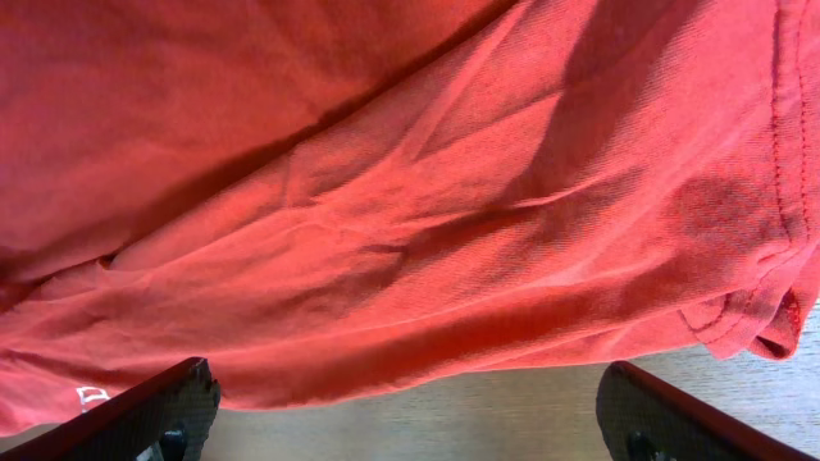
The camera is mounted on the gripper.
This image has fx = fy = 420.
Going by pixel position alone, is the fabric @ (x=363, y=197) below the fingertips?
No.
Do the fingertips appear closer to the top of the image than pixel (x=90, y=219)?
No.
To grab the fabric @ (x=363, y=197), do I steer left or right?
To center on the fabric @ (x=363, y=197), the arm must translate left.
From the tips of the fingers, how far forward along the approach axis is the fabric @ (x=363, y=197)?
Only counting the approach direction, the fabric @ (x=363, y=197) is forward of the fingertip plane by 9.1 cm.
